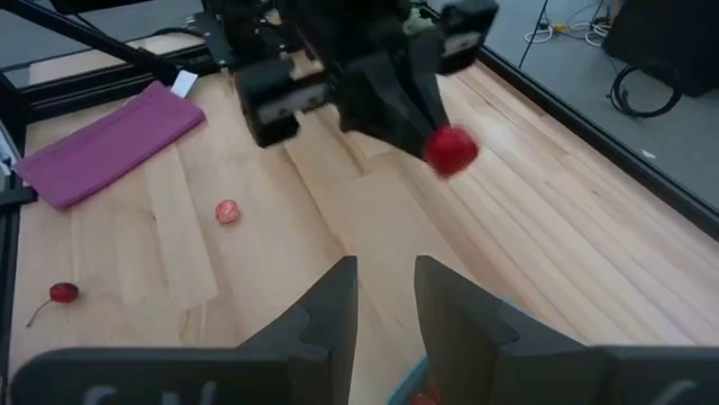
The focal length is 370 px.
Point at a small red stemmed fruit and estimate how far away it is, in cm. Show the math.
Position in the image: (451, 146)
Edges: (432, 167), (466, 133)
Size in the image = √((466 - 432)² + (167 - 133)²) = 48 px
Actual size ≈ 2.8 cm
Distance = focal length · actual size / size in the image = 370 · 2.8 / 48 = 21.6 cm
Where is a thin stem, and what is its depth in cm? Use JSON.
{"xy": [48, 302], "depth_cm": 38.0}
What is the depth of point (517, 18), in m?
2.446
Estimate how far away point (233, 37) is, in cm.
62.8
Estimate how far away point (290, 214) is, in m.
0.448
